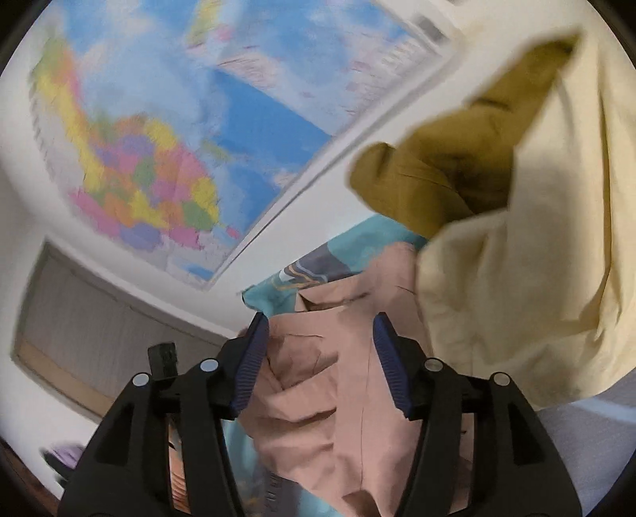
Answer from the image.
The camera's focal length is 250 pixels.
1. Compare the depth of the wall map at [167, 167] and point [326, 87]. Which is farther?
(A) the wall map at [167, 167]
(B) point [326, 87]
(A)
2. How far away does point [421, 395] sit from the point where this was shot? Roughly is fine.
6 cm
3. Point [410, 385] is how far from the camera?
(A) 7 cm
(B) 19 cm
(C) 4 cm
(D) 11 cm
(A)
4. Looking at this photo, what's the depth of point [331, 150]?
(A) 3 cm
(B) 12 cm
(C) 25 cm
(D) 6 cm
(C)
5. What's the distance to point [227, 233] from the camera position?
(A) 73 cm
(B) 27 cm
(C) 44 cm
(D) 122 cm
(C)
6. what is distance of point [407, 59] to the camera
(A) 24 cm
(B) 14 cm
(B)
